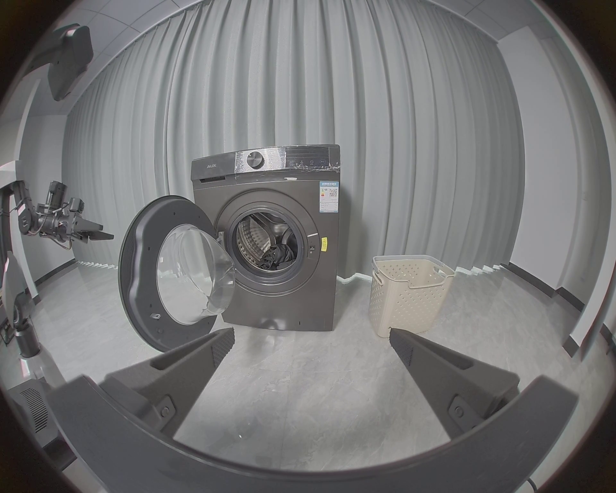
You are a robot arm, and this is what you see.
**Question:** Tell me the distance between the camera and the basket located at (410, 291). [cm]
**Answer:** Approximately 62.2 cm.

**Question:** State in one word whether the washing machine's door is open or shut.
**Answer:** Open

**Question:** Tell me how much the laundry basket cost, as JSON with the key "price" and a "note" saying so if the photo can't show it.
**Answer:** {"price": null, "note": "The photo doesn't show what the basket cost, so I can't tell."}

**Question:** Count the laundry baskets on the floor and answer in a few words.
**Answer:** Just one basket

